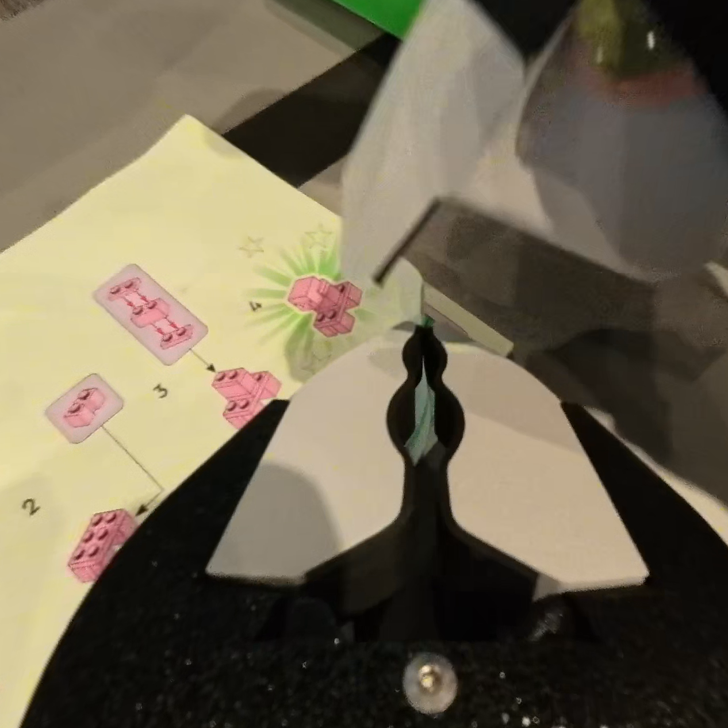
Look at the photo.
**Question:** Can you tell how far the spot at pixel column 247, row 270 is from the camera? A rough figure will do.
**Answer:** 0.19 m

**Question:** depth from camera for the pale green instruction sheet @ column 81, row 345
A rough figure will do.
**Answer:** 0.18 m

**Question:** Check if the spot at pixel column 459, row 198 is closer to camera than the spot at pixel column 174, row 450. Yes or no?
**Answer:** Yes

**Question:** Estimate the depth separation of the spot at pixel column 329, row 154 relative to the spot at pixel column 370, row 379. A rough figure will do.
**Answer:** 0.10 m

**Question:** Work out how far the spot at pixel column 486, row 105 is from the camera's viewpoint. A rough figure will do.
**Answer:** 0.06 m

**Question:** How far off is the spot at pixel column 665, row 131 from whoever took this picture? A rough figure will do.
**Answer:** 0.06 m

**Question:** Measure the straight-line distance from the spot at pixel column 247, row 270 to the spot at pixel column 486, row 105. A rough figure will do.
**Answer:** 0.14 m

